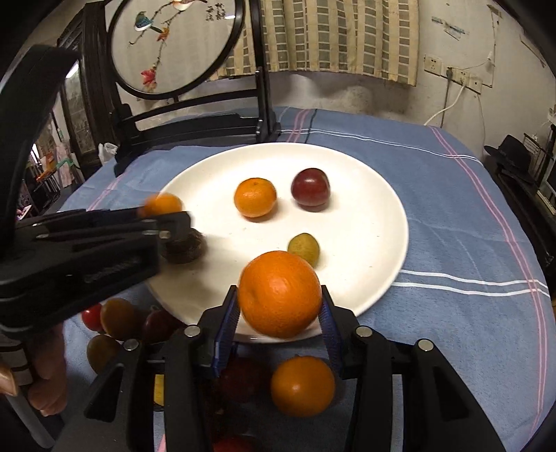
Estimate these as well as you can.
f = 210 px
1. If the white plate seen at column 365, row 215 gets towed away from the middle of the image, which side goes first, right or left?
right
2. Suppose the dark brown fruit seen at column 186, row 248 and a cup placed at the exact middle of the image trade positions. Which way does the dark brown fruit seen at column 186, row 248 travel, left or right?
right
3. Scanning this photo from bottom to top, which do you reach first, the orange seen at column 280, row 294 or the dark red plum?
the orange
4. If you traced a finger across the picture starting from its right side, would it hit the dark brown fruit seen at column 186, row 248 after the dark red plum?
yes
